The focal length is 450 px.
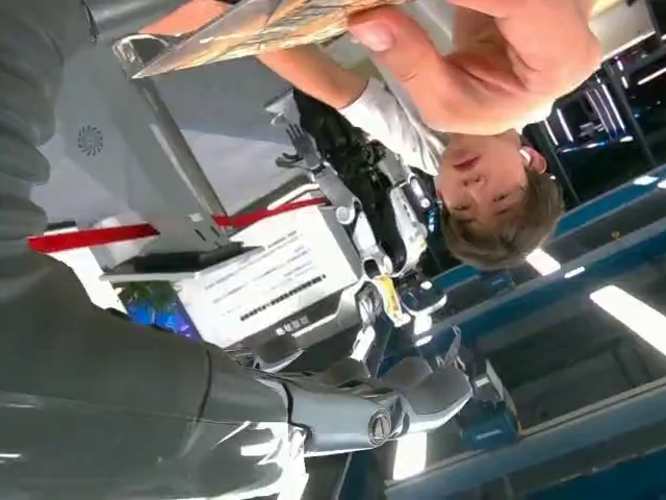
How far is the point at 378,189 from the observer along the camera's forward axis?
86.78 inches

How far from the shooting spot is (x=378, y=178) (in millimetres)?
2252

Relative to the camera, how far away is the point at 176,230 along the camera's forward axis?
1.398 metres

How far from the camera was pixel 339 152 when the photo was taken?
2.153 metres

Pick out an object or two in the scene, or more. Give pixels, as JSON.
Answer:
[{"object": "card", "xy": [242, 31]}]

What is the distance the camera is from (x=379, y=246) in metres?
1.989

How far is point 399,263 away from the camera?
204.0cm

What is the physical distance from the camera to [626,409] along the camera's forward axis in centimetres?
213.1
